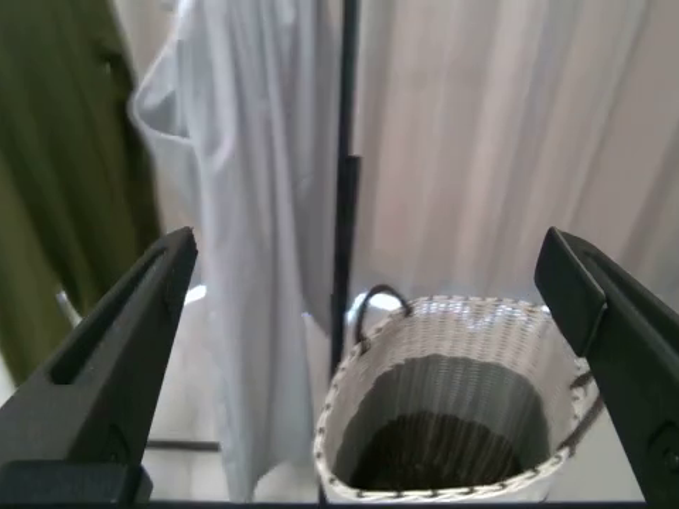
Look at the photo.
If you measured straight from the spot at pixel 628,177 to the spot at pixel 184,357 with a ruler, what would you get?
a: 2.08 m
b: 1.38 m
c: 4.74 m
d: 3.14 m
b
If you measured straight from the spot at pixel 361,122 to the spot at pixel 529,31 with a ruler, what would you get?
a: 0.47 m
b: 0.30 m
a
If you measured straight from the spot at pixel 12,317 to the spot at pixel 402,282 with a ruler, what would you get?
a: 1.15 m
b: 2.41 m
a
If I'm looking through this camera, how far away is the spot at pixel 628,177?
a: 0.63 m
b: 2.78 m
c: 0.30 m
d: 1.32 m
d
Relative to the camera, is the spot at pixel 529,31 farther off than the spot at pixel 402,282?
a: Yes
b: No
b
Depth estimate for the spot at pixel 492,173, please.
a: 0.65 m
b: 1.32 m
b
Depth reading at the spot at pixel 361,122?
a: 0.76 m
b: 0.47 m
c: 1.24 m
c
